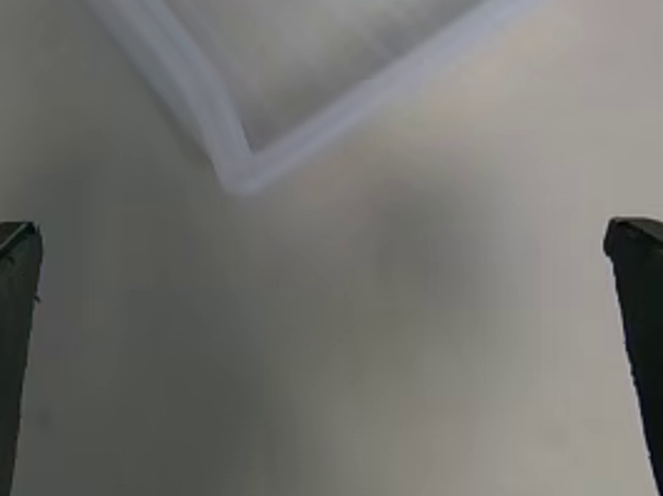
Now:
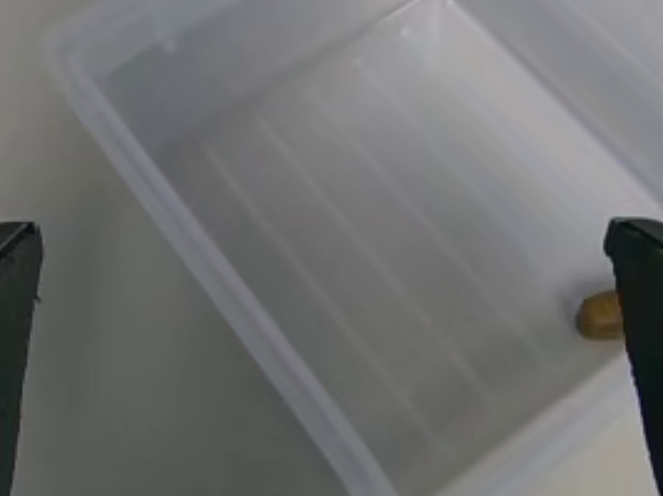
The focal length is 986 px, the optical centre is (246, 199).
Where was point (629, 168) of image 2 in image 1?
out of view
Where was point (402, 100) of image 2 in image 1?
out of view
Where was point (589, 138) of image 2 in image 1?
out of view
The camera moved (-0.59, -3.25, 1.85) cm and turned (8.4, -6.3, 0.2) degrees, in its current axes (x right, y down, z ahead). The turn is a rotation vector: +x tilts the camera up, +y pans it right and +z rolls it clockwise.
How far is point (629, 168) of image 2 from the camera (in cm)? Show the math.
Match in image 1: out of view, so can't triangulate
Depth by eye ≈ 21.8 cm
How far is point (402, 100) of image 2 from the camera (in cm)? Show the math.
Match in image 1: out of view, so can't triangulate
Depth by eye ≈ 23.1 cm
